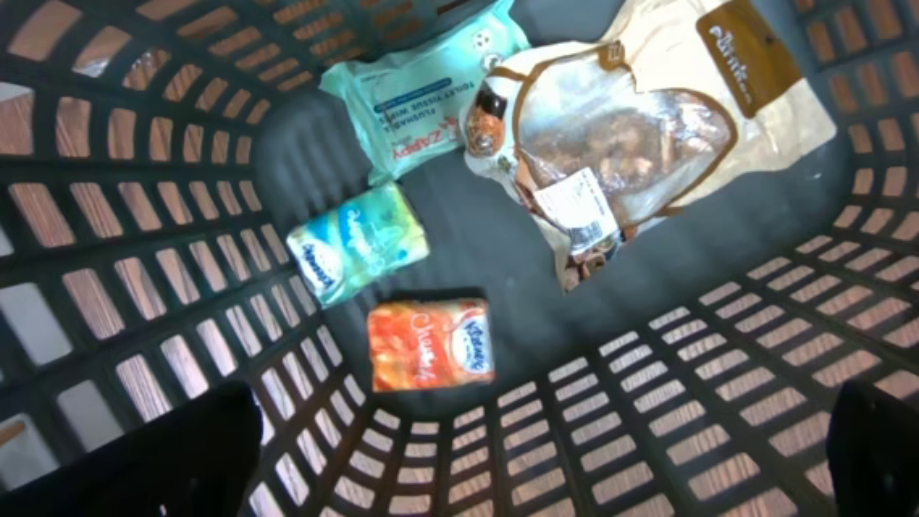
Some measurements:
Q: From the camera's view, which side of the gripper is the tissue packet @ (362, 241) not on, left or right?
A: Right.
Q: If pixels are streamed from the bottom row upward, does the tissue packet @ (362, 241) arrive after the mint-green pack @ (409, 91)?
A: No.
